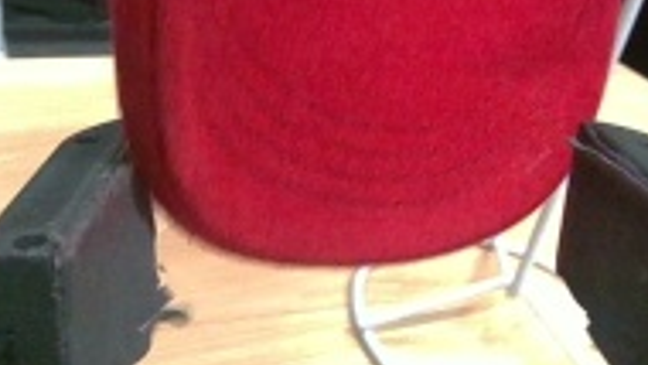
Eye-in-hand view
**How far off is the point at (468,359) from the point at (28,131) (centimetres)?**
26.1 centimeters

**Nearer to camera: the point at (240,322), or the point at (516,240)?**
The point at (240,322)

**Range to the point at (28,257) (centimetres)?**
6.9 centimeters

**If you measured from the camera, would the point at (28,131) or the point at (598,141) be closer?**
The point at (598,141)

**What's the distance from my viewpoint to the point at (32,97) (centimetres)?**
43.4 centimeters

